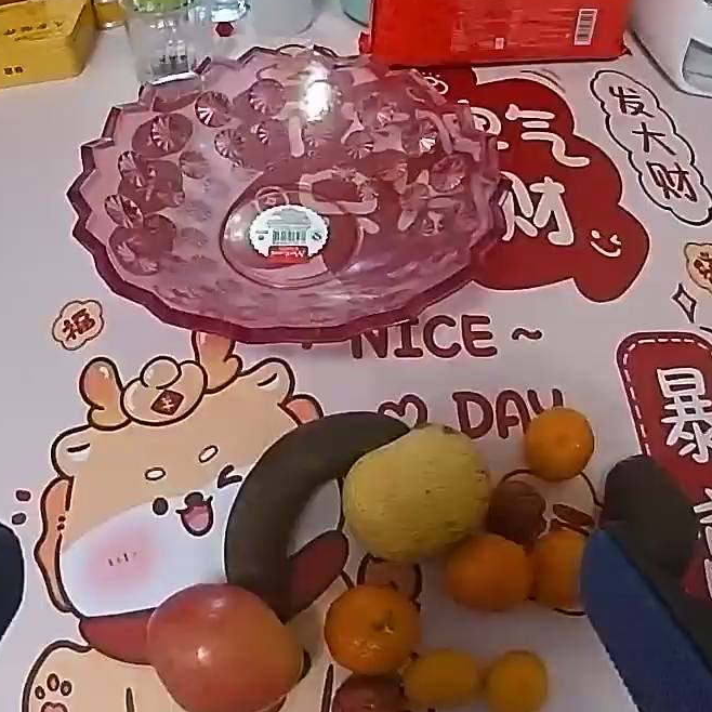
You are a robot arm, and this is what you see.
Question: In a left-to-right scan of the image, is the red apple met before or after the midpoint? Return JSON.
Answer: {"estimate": "before"}

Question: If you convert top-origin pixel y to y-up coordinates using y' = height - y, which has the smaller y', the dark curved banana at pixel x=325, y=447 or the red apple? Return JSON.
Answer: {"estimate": "the red apple"}

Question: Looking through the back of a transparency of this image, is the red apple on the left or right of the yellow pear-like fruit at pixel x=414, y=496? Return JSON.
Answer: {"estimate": "right"}

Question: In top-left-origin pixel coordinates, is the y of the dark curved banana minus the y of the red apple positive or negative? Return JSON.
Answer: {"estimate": "negative"}

